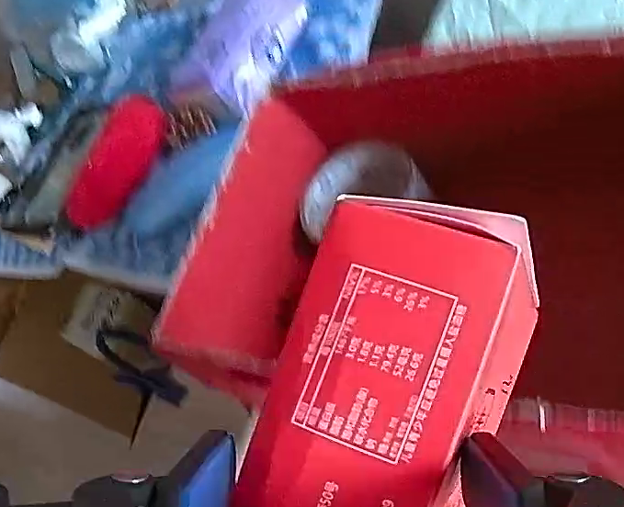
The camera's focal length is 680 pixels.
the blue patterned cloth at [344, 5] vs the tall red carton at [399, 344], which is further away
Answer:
The blue patterned cloth
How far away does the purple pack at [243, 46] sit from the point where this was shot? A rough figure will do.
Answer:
27 inches
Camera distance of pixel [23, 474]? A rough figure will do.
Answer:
73 inches
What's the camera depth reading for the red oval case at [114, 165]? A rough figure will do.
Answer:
28 inches
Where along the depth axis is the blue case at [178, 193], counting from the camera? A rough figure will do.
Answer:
26 inches
